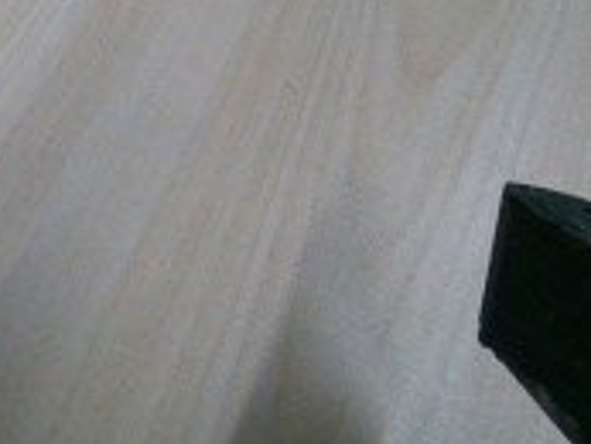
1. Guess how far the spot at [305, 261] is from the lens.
approximately 13.5 cm
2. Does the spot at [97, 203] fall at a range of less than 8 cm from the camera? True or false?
false
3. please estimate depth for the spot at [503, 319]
approximately 10.0 cm
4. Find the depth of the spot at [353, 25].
approximately 16.0 cm
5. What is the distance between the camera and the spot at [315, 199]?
approximately 14.1 cm
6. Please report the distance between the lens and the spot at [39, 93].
approximately 13.3 cm
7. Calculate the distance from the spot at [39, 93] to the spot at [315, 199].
approximately 5.6 cm
